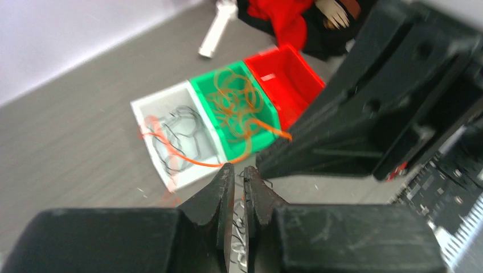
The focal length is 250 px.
the white plastic bin seen at (173, 104) less than 30 centimeters from the end effector fingertips
Nope.
How far must you still advance to be level with the green plastic bin seen at (263, 137)?
23.1 centimeters.
The green plastic bin seen at (263, 137) sideways from the fingers: how far?
4.7 centimeters right.
